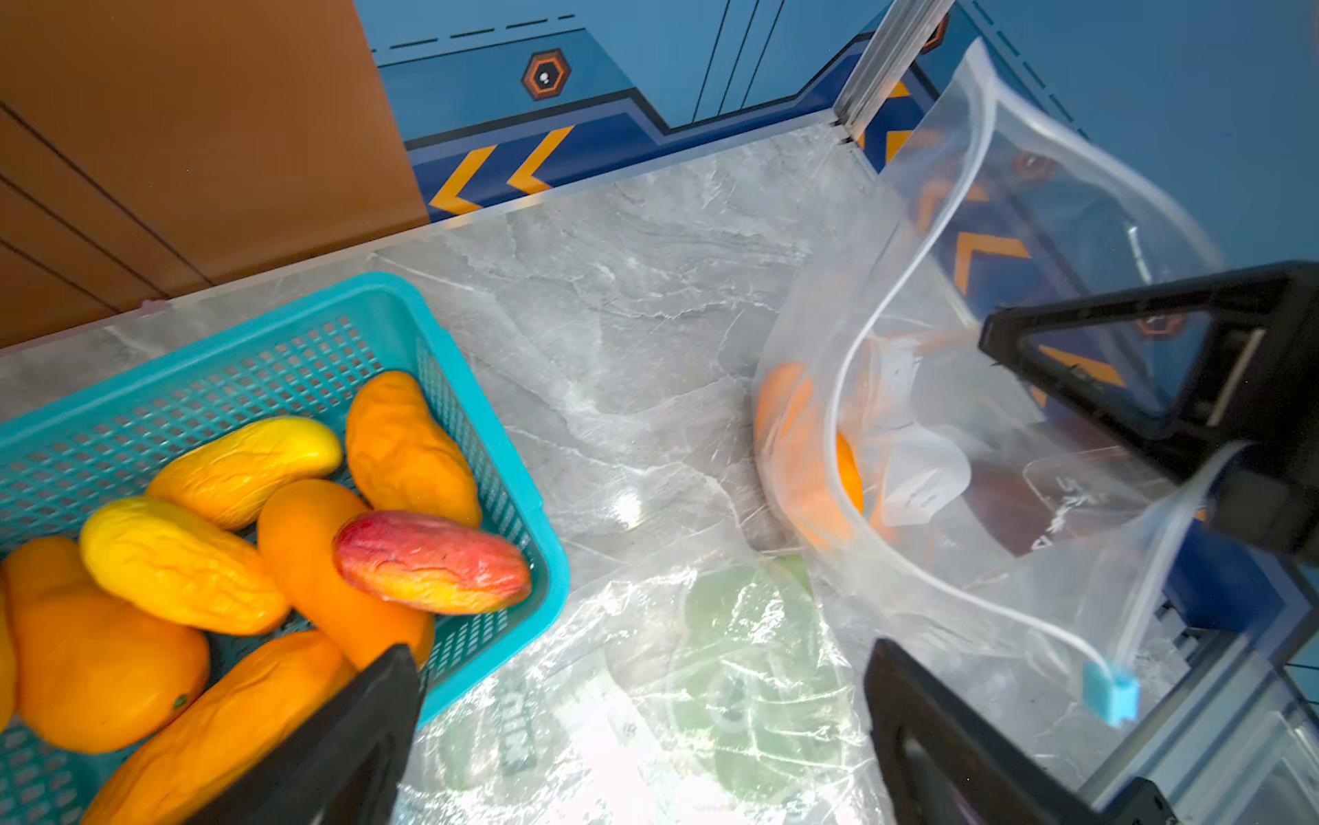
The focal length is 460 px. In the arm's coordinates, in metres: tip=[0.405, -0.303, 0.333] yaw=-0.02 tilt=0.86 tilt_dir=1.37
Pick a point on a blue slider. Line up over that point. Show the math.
Blue slider: at (1111, 695)
Where the gripper would land: (570, 616)
Offset right in the picture ≈ 0.149 m
Offset up in the picture ≈ -0.014 m
Picture right, in the arm's axes = (cos(yaw), sin(yaw)) = (cos(-0.02), sin(-0.02)) = (1.000, -0.020)
Picture up, in the arm's axes = (-sin(yaw), cos(yaw)) = (0.020, 1.000)
Move = offset right × picture right + offset up × picture up = 0.149 × (1.000, -0.020) + (-0.014) × (0.020, 1.000) = (0.149, -0.017) m
Goal = tip + move = (0.405, -0.303) + (0.149, -0.017) = (0.554, -0.320) m
Distance to move = √(0.149² + (-0.017)²) = 0.150 m
Already lined up (within 0.02 m)? 0.150 ≥ 0.02, so no
